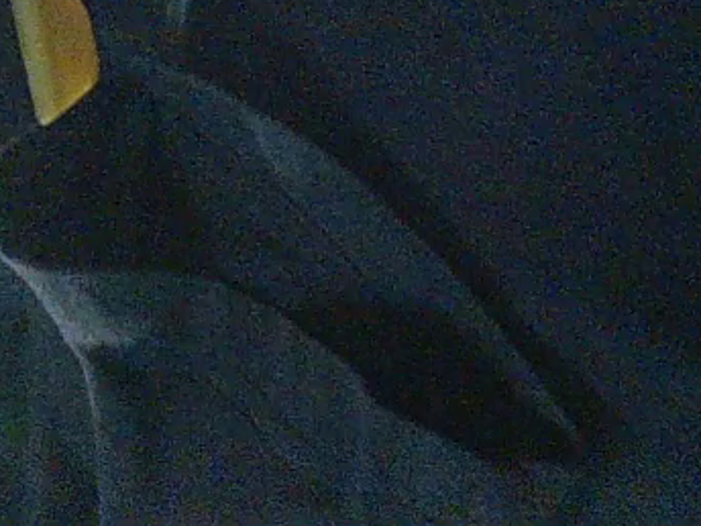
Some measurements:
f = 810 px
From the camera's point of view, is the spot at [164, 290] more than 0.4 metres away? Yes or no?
no
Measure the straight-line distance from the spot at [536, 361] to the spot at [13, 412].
They're about 0.17 metres apart.
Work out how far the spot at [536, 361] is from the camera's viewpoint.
Approximately 0.14 metres.
